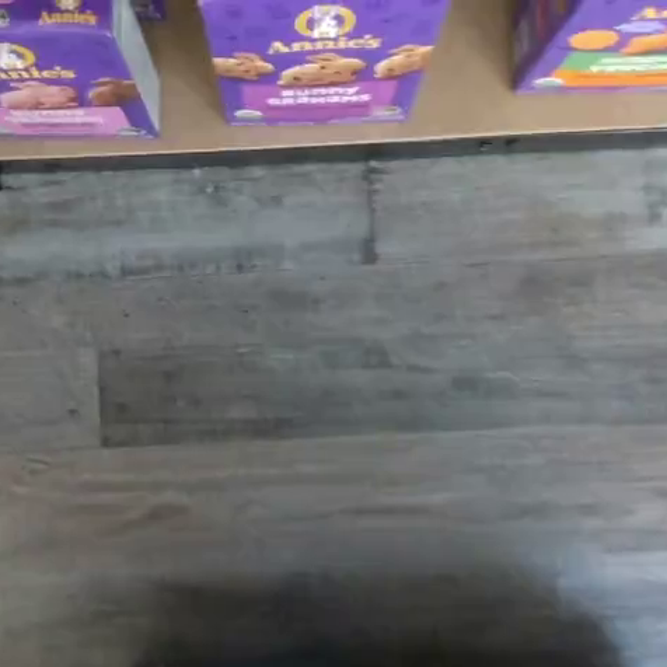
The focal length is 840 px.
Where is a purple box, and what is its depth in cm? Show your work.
Pixel: (297, 62)
Endpoints: (213, 62), (428, 62)
Apparent span = 428 - 213 = 215 px
Real span ≈ 13.7 cm
Depth = focal length × real span / apparent span = 840 × 13.7 / 215 = 53.5 cm
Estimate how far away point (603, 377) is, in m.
0.686
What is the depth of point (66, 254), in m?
0.731
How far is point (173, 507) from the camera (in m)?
0.704
